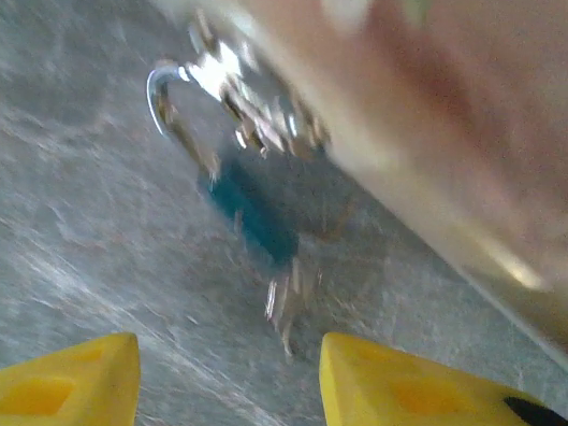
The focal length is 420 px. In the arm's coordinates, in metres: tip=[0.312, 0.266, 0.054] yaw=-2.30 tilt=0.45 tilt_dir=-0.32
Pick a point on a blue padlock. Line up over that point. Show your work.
Blue padlock: pixel (251, 213)
Spot straight below the gripper: (252, 305)
Offset right in the image ≈ 0.000 m
Offset up in the image ≈ 0.028 m
Image right, in the arm's axes = (cos(yaw), sin(yaw)) = (cos(-2.30), sin(-2.30)) = (-0.666, -0.746)
Image up, in the arm's axes = (-sin(yaw), cos(yaw)) = (0.746, -0.666)
Move = offset right × image right + offset up × image up = 0.000 × (-0.666, -0.746) + 0.028 × (0.746, -0.666) = (0.021, -0.019) m
Goal = tip + move = (0.312, 0.266) + (0.021, -0.019) = (0.333, 0.247) m
Length of the move = √(0.021² + (-0.019)²) = 0.028 m
Lined up before the move (within 0.02 m)? 0.028 ≥ 0.02, so no
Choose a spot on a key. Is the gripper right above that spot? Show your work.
Key: pixel (288, 306)
Spot straight below the gripper: (252, 305)
Offset right in the image ≈ 0.011 m
Offset up in the image ≈ 0.000 m
Image right, in the arm's axes = (cos(yaw), sin(yaw)) = (cos(-2.30), sin(-2.30)) = (-0.666, -0.746)
Image up, in the arm's axes = (-sin(yaw), cos(yaw)) = (0.746, -0.666)
Move = offset right × image right + offset up × image up = 0.011 × (-0.666, -0.746) + 0.000 × (0.746, -0.666) = (-0.007, -0.008) m
Goal = tip + move = (0.312, 0.266) + (-0.007, -0.008) = (0.305, 0.258) m
Length of the move = √((-0.007)² + (-0.008)²) = 0.011 m
Lined up (within 0.02 m)? 0.011 < 0.02, so yes
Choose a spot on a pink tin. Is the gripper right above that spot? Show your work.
Pink tin: pixel (439, 124)
Spot straight below the gripper: (252, 305)
Offset right in the image ≈ 0.053 m
Offset up in the image ≈ 0.054 m
Image right, in the arm's axes = (cos(yaw), sin(yaw)) = (cos(-2.30), sin(-2.30)) = (-0.666, -0.746)
Image up, in the arm's axes = (-sin(yaw), cos(yaw)) = (0.746, -0.666)
Move = offset right × image right + offset up × image up = 0.053 × (-0.666, -0.746) + 0.054 × (0.746, -0.666) = (0.005, -0.076) m
Goal = tip + move = (0.312, 0.266) + (0.005, -0.076) = (0.317, 0.190) m
Length of the move = √(0.005² + (-0.076)²) = 0.076 m
Lined up (within 0.02 m)? 0.076 ≥ 0.02, so no
